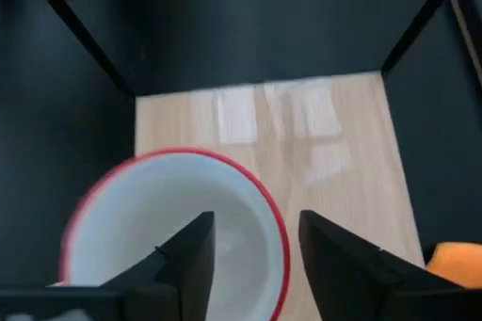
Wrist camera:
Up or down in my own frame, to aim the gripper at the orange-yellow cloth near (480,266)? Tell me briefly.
It's down in the gripper's frame.
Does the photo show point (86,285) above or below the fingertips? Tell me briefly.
In the photo, point (86,285) is below the fingertips.
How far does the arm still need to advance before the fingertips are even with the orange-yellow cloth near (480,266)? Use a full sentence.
Ignoring sideways offset, the orange-yellow cloth near (480,266) is ahead of the fingertips along the tool axis by 0.084 m.
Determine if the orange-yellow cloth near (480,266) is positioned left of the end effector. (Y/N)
N
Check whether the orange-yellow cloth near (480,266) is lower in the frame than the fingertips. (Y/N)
Y.
